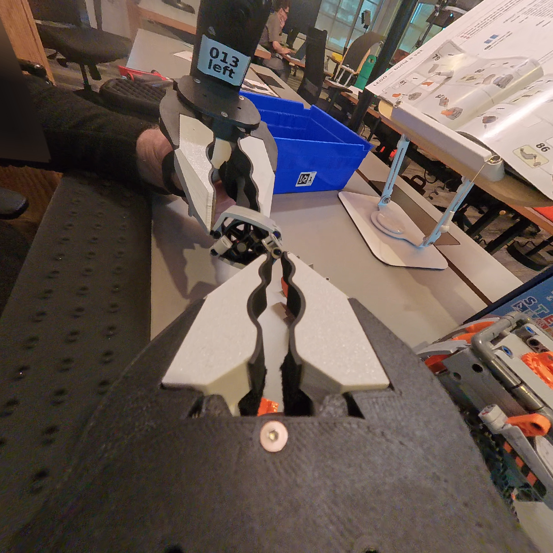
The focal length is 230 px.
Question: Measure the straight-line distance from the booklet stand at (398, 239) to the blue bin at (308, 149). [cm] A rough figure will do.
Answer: 24 cm.

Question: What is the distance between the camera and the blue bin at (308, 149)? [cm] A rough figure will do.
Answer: 38 cm.

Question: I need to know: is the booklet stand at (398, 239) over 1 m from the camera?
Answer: No.

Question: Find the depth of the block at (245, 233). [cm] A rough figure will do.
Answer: 15 cm.

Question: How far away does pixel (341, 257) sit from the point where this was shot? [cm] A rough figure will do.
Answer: 37 cm.

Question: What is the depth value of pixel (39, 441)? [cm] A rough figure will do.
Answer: 14 cm.

